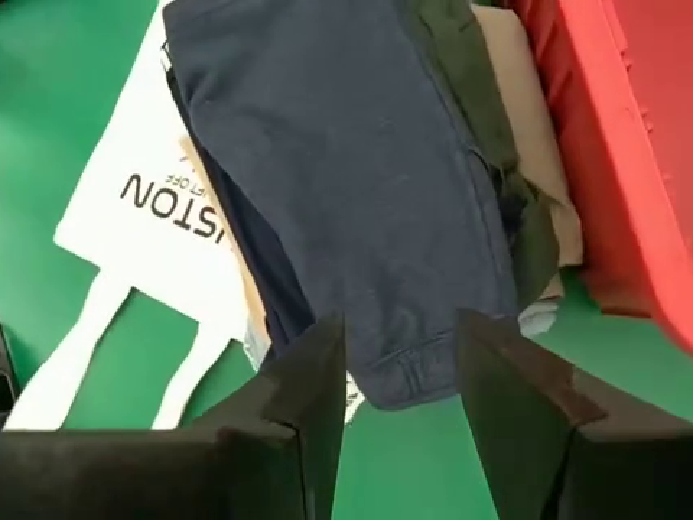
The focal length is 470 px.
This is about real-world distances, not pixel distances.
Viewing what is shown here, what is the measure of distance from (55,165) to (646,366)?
610 millimetres

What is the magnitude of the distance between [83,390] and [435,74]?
0.443 metres

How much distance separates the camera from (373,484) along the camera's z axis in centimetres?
41.1

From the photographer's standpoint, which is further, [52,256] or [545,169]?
[52,256]

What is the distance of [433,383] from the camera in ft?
0.970

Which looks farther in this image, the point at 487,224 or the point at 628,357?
the point at 628,357

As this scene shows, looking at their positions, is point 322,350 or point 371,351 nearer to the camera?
point 322,350

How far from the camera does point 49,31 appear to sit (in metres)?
0.538

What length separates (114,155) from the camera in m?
0.495

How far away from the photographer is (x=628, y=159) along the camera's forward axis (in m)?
0.182

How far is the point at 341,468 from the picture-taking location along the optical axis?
1.367ft

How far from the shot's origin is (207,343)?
448 millimetres

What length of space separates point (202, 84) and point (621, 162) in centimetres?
29.1

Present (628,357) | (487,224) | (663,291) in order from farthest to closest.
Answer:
(628,357), (487,224), (663,291)

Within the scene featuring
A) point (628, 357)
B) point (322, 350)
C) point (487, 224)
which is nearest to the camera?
point (322, 350)

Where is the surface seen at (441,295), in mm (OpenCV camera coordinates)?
(60, 23, 298)

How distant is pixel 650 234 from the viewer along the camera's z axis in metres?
0.178

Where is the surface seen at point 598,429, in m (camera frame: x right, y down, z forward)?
(0.031, 0.021, 0.056)

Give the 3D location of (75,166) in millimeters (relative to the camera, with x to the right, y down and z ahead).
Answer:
(-292, -100, 501)

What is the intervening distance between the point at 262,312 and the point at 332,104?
16.7cm

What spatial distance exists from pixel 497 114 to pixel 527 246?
10.4 centimetres

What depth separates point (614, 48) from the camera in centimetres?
19.1

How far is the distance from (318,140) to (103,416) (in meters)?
0.353
